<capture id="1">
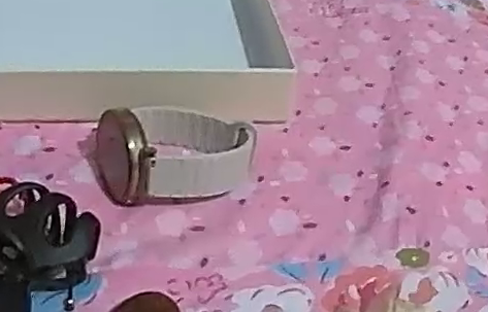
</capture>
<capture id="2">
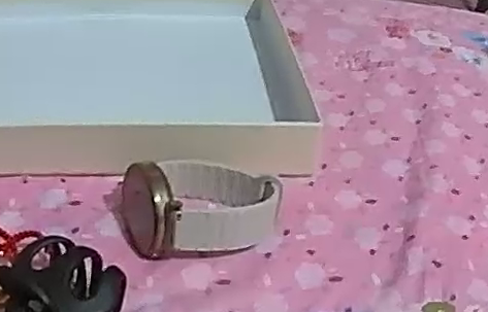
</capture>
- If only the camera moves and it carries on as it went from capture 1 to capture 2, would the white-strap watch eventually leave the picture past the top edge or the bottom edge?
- The bottom edge
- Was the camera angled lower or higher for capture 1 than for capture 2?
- Lower
